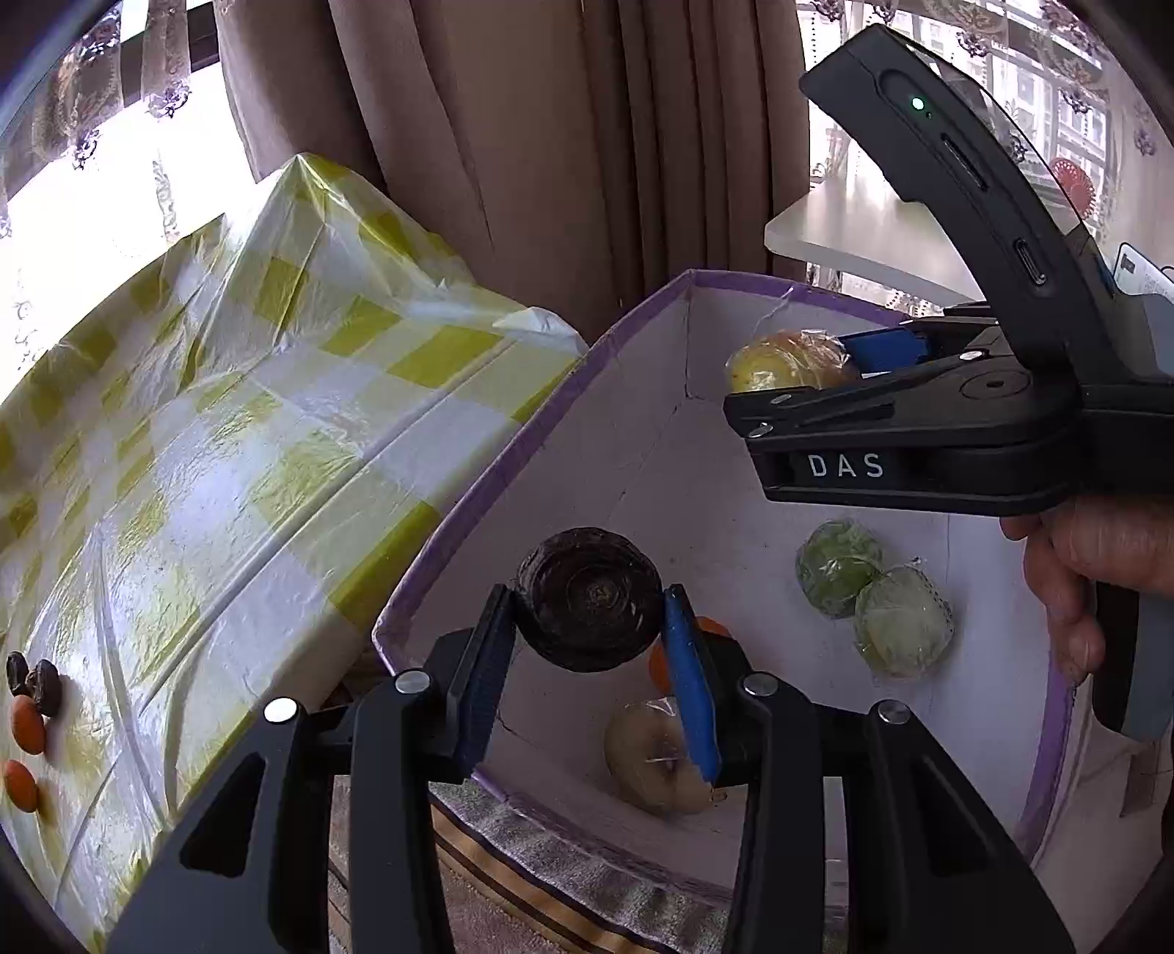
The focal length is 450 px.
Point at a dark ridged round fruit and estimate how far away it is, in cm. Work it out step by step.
Position in the image: (589, 599)
Opposite edges: (516, 612), (662, 587)
Span in pixels = sqrt((662 - 516)^2 + (612 - 587)^2) = 148 px
Real span: about 3.9 cm
Depth = focal length * real span / span in pixels = 450 * 3.9 / 148 = 11.9 cm
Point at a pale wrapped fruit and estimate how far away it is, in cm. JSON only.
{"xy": [654, 756], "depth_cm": 17.5}
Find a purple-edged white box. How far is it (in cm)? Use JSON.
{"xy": [514, 456], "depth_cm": 18.9}
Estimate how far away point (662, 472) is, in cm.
32.0
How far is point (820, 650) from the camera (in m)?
0.22
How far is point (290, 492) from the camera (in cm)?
19.1
